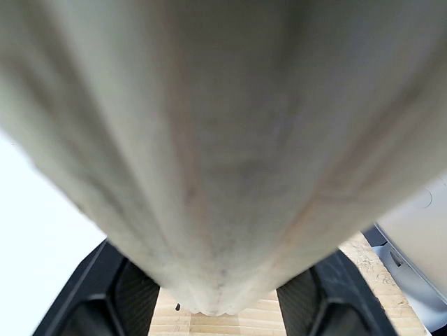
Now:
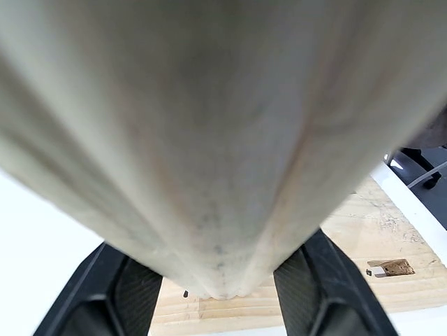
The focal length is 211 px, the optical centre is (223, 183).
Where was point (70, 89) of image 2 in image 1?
out of view
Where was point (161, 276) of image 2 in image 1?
on the gripper
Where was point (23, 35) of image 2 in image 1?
out of view
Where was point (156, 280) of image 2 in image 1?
on the gripper
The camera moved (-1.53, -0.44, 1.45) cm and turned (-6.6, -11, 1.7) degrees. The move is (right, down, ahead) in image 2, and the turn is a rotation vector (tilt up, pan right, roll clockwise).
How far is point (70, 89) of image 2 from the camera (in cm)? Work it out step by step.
Same point in image 1: out of view, so can't triangulate
Depth by eye ≈ 3.6 cm
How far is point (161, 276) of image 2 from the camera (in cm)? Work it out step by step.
Same point in image 1: it moves with the camera, so can't triangulate
Depth by eye ≈ 7.7 cm
